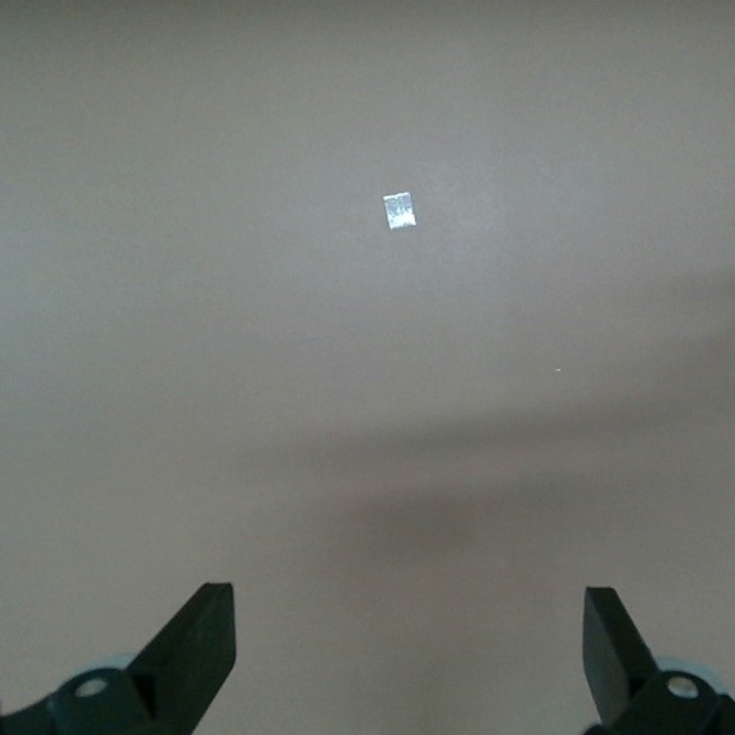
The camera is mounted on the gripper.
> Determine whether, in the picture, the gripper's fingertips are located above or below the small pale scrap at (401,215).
The gripper's fingertips appear below the small pale scrap at (401,215) in the picture.
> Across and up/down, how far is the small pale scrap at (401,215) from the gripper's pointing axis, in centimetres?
The gripper should go 3.3 cm to the left and 17.4 cm up.
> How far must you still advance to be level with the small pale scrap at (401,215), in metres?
0.396 m.
